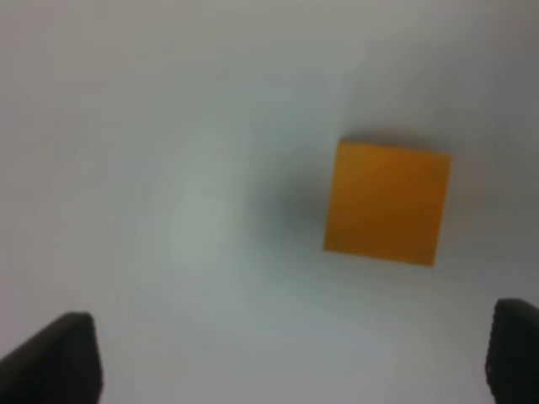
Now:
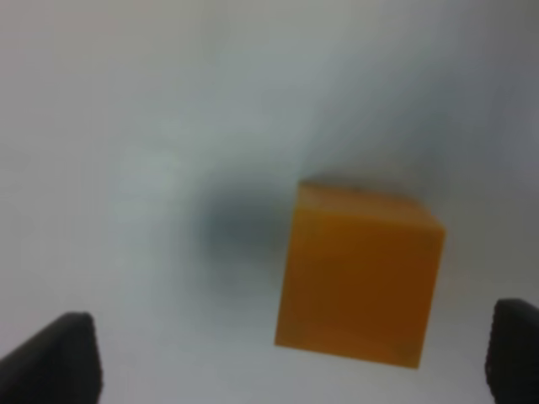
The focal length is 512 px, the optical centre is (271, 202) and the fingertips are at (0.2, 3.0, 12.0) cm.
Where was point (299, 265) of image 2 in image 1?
[341, 188]
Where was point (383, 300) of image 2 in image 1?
[405, 212]
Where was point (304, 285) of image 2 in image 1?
[345, 203]
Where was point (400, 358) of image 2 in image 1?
[418, 258]
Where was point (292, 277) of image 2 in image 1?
[336, 197]
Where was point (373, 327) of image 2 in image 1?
[397, 234]
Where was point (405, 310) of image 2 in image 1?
[421, 220]
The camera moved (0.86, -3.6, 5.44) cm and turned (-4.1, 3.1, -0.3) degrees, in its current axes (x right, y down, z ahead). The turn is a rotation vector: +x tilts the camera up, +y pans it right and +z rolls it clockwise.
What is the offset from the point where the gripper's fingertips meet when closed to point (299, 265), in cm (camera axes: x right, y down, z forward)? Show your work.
Same point in image 1: (341, 188)
Lens distortion: small
Without the rotation = (341, 188) rotated by (4.1, -3.1, 0.3) degrees = (313, 152)
Shift in y = 152 − 265 = -113 px
Pixels from centre = 152 − 202 = -50 px
Depth = (focal length × move down − pixels from centre × move ahead) ÷ shift = (512 × (-3.6) − (-50) × 5.44) ÷ (-113) = (-1843.2 − (-272)) ÷ (-113) = -1571.2 ÷ (-113) = 13.9 cm
Right of the camera = (x − centre x) × depth ÷ focal length = (299 − 271) × 13.9 ÷ 512 = 0.8 cm
Down from the camera = (y − centre y) × depth ÷ focal length = (265 − 202) × 13.9 ÷ 512 = 1.7 cm
From the fingertips = (right, down, depth) − fingertips = (0.8, 1.7, 13.9) − (0.2, 3.0, 12.0) = (0.6, -1.3, 1.9) cm
If I closed now, would that point be between the fingertips? no
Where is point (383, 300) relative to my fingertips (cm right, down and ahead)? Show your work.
Same point in image 1: (405, 212)
Lens distortion: small
Without the rotation = (405, 212) rotated by (4.1, -3.1, 0.3) degrees = (376, 176)
Shift in y = 176 − 300 = -124 px
Pixels from centre = 176 − 202 = -26 px
Depth = (focal length × move down − pixels from centre × move ahead) ÷ shift = (512 × (-3.6) − (-26) × 5.44) ÷ (-124) = (-1843.2 − (-141.44)) ÷ (-124) = -1701.76 ÷ (-124) = 13.7 cm
Right of the camera = (x − centre x) × depth ÷ focal length = (383 − 271) × 13.7 ÷ 512 = 3.0 cm
Down from the camera = (y − centre y) × depth ÷ focal length = (300 − 202) × 13.7 ÷ 512 = 2.6 cm
From the fingertips = (right, down, depth) − fingertips = (3.0, 2.6, 13.7) − (0.2, 3.0, 12.0) = (2.8, -0.4, 1.7) cm
If I closed now, would that point be between the fingertips? no
